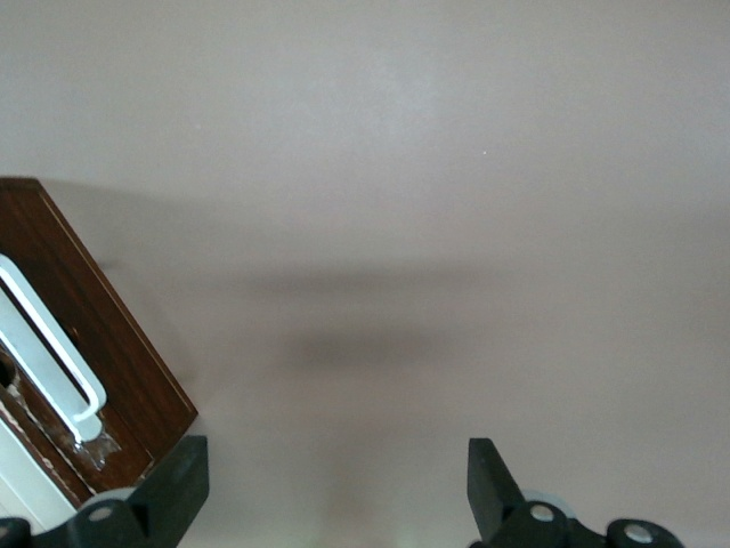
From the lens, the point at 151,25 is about 48cm away.
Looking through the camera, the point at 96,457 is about 43cm away.
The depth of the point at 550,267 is 56cm.
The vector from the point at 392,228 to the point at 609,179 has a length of 27cm.
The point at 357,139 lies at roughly 52cm from the camera.
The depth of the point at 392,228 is 55cm.
